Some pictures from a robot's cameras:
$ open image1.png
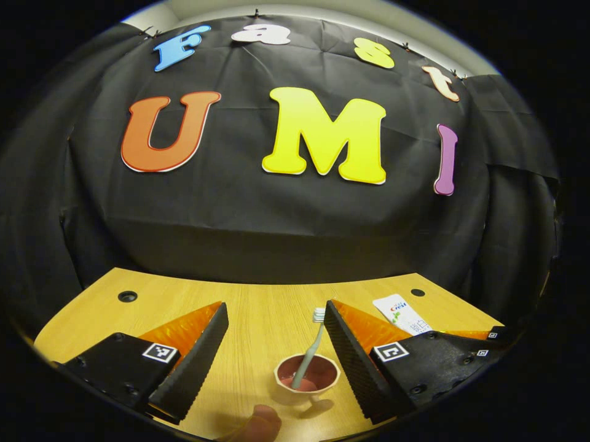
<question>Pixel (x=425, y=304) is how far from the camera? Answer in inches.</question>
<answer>16.3</answer>
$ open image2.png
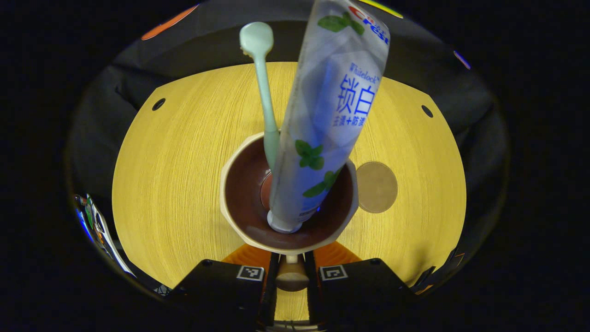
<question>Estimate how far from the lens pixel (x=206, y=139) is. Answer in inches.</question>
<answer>11.6</answer>
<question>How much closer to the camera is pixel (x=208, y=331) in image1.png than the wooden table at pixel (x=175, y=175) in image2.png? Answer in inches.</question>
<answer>7.1</answer>
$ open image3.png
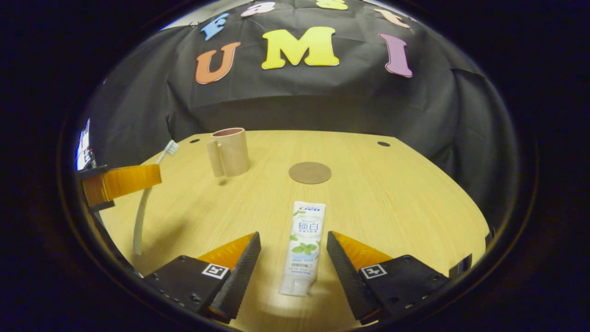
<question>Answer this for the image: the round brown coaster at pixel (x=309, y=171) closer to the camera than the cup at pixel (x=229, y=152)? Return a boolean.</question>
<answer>False</answer>
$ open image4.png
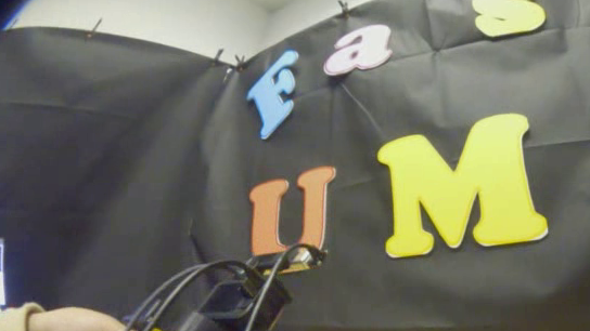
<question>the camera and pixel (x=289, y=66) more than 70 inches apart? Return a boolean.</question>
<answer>False</answer>
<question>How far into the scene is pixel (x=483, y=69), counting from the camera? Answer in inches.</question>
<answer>28.7</answer>
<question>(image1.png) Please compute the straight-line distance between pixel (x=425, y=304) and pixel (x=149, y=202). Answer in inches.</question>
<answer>31.1</answer>
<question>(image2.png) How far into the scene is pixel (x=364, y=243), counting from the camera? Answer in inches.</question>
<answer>9.9</answer>
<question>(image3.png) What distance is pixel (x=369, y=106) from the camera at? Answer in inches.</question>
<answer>20.7</answer>
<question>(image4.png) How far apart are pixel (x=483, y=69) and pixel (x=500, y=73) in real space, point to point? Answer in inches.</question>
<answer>1.8</answer>
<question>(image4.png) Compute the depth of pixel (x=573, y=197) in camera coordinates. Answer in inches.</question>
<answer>18.4</answer>
